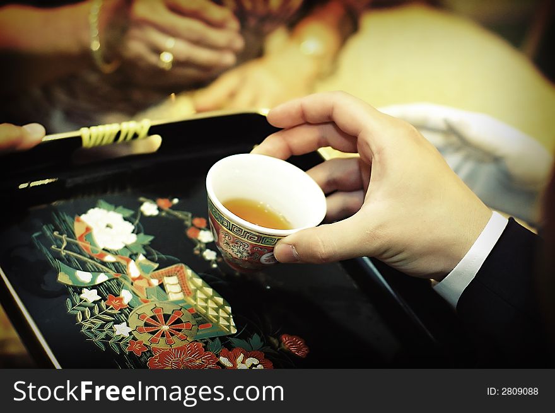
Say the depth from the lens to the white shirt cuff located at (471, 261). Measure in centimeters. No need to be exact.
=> 41
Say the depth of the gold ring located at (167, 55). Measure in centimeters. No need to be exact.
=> 58
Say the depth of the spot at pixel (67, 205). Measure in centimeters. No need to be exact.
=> 44
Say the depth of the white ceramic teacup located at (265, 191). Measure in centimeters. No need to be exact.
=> 43
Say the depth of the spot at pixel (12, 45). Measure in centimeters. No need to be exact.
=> 53
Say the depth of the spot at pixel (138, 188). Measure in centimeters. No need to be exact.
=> 46
